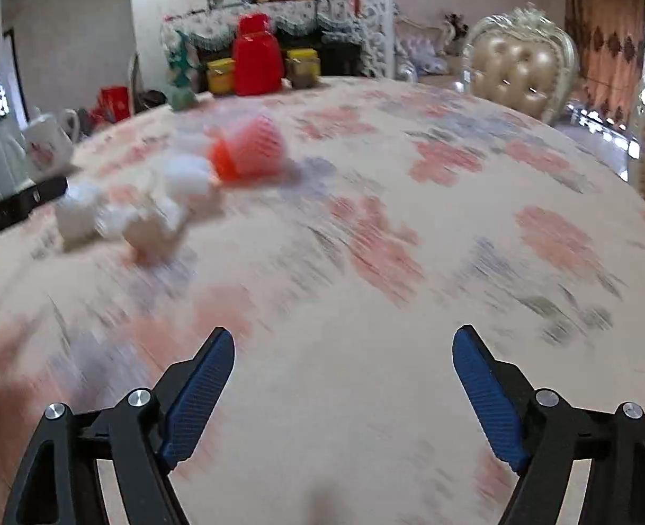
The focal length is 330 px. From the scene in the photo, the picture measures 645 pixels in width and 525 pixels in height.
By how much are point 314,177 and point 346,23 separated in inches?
104.54

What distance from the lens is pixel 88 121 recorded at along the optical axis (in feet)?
8.682

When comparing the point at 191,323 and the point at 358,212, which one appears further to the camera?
the point at 358,212

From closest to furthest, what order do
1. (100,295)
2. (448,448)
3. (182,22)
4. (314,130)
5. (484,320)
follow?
1. (448,448)
2. (484,320)
3. (100,295)
4. (314,130)
5. (182,22)

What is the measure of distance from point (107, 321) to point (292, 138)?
383 mm

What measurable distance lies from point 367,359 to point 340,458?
2.48 inches

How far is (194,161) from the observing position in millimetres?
327

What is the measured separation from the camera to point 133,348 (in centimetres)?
20.0

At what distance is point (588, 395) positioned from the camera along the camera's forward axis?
13.9 centimetres

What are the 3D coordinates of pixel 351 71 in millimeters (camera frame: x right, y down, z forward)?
(226, -1598, 2408)

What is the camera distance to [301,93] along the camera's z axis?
763 mm

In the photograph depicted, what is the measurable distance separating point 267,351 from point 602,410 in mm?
217

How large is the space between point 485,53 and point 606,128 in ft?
13.090

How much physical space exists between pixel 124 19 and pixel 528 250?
390.4 centimetres

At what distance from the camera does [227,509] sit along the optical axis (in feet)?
0.400

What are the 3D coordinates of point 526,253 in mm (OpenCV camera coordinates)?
(176, -6, 244)

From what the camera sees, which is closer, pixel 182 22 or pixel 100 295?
pixel 100 295

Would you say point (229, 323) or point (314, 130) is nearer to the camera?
point (229, 323)

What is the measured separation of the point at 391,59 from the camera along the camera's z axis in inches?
81.46

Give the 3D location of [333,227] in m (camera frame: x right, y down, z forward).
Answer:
(0.010, -0.032, 0.294)

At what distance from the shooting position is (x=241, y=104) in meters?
0.717

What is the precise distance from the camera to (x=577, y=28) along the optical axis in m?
2.838

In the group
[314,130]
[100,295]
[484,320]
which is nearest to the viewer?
[484,320]
